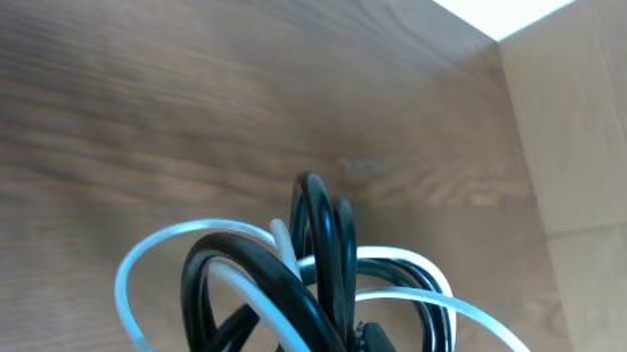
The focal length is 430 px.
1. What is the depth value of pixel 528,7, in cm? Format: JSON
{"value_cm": 77.5}
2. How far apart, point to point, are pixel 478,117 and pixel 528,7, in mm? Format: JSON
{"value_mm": 246}
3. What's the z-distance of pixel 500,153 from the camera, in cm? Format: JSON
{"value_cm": 73.7}
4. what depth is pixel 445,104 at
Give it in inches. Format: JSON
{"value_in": 25.4}
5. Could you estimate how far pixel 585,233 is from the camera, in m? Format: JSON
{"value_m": 0.735}
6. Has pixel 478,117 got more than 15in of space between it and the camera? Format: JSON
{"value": true}
